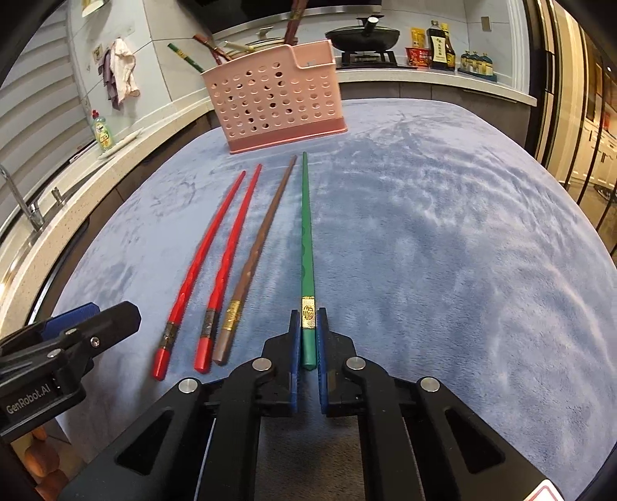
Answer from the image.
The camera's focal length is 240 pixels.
- the pink perforated holder at [276, 98] range from camera (m): 0.262
- distance camera to the brown chopstick at [260, 246] (m): 0.167
- the point at [349, 221] distance from viewpoint (m): 0.169
- the green chopstick at [306, 239] z distance from camera (m): 0.160
- the point at [311, 344] camera depth (m): 0.110
- estimated depth of the point at [458, 333] (m): 0.098
- line length the green chopstick at [306, 239] to the point at [137, 321] (m): 0.119
